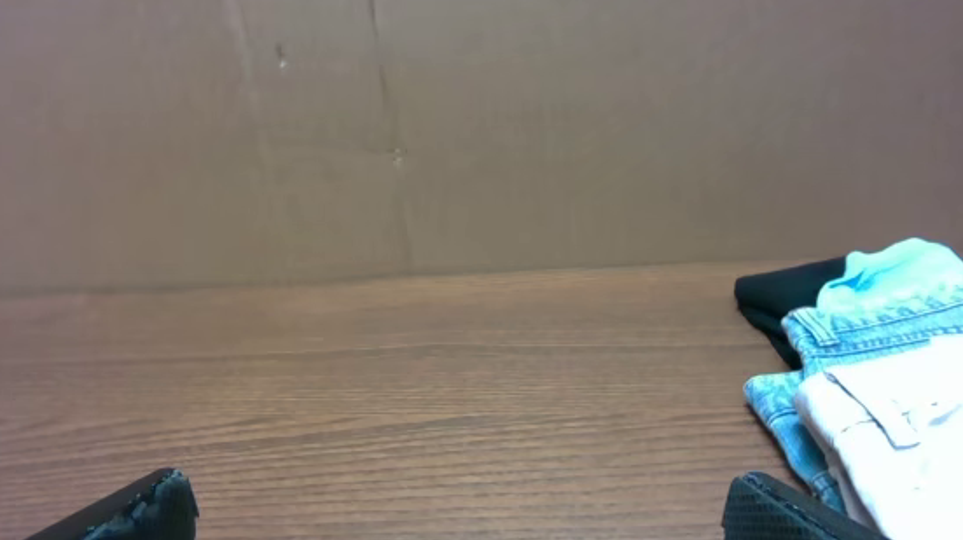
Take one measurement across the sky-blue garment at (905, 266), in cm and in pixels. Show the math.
Real size ≈ 10.7 cm
Edges: (826, 286), (955, 254)
Size in the image = √((955 - 826)² + (286 - 254)²) = 133 px
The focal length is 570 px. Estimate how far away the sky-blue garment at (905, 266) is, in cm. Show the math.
Depth = focal length · real size / size in the image = 570 · 10.7 / 133 = 45.9 cm
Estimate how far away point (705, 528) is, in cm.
30.0
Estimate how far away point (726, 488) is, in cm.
32.3
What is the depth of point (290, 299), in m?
0.626
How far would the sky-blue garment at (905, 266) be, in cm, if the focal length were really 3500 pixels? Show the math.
Depth = focal length · real size / size in the image = 3500 · 10.7 / 133 = 281.6 cm
